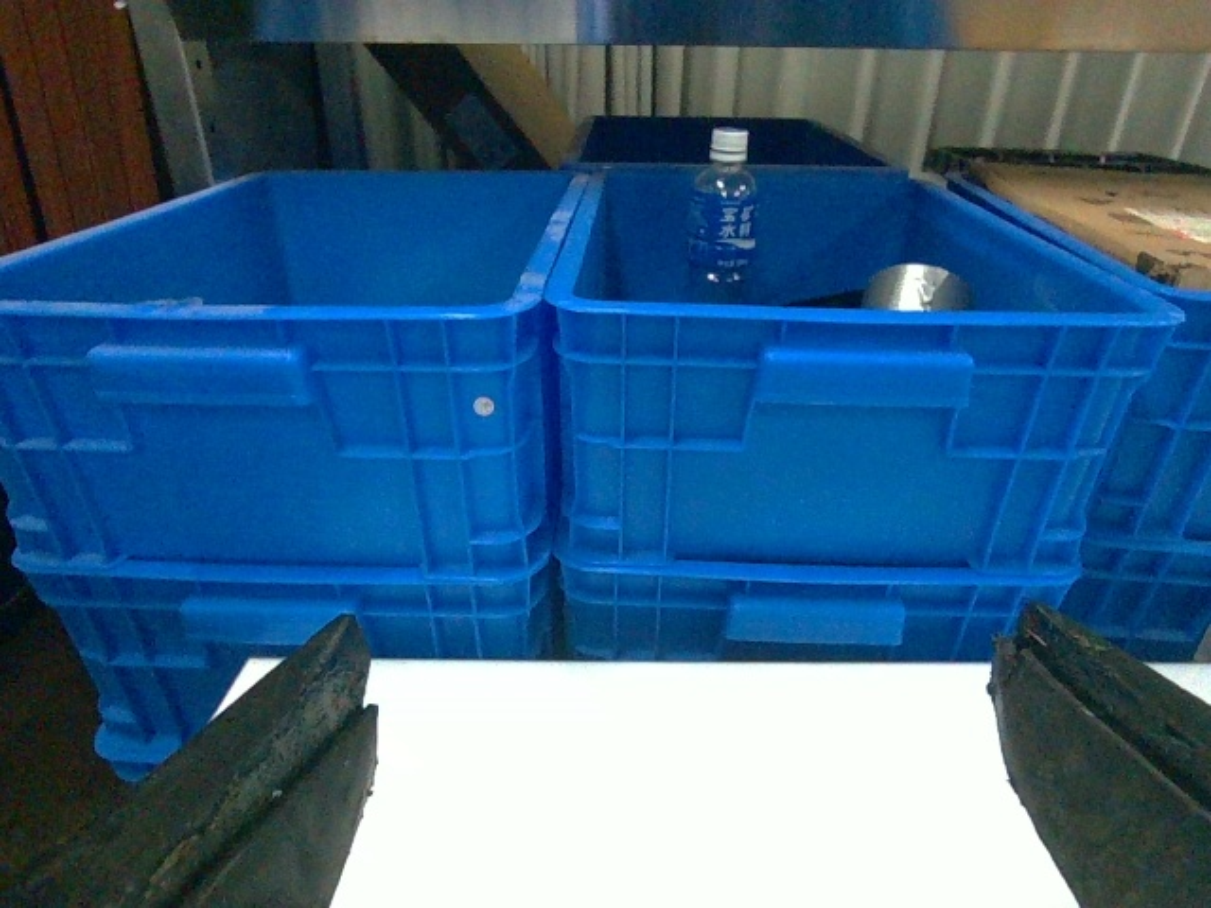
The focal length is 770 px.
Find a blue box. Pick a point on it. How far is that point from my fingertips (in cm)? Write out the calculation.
Where the fingertips would meet: pixel (685, 645), depth ≈ 10.0 cm
Blue box: pixel (746, 434), depth ≈ 39.9 cm
Ahead = object depth − fingertip depth = 39.9 − 10.0 = 29.9 cm
Right of the fingertips ≈ 5.8 cm
Down from the fingertips ≈ -4.3 cm
Distance = √(ahead² + right² + down²) = √(29.9² + 5.8² + (-4.3)²) = 30.8 cm
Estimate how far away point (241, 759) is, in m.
0.08
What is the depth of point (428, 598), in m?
0.44
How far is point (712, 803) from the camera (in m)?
0.37
